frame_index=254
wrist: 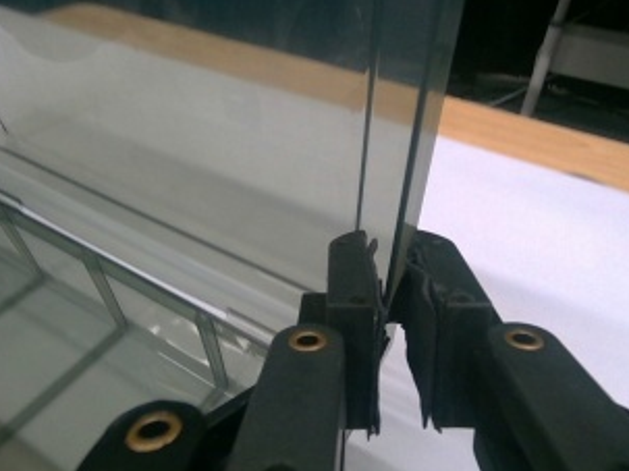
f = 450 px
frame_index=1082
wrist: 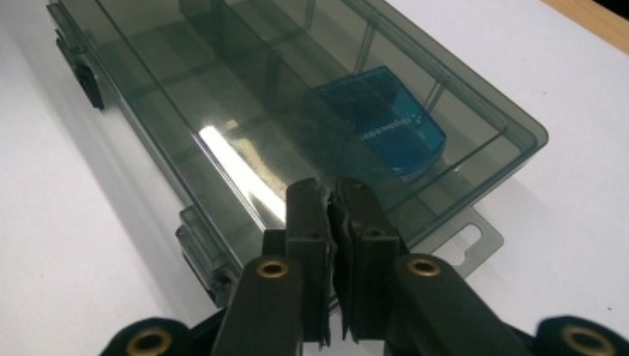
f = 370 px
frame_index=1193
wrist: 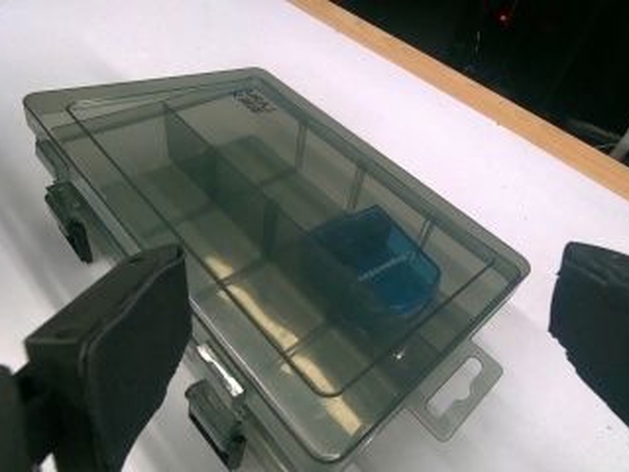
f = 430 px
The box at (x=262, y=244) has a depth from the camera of 222 mm.
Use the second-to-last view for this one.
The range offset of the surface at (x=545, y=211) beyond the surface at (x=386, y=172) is 36 mm.
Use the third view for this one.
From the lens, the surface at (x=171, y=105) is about 236 mm away.
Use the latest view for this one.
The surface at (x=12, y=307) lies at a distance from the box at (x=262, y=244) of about 111 mm.
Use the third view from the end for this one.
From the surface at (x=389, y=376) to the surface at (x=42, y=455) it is 113 mm.
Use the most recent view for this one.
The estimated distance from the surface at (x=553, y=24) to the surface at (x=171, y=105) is 1618 mm.
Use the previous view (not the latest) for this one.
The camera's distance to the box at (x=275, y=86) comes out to 179 mm.
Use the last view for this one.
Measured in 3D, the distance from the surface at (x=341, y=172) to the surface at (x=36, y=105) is 150 mm.
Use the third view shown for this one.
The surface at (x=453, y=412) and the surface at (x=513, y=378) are 70 mm apart.
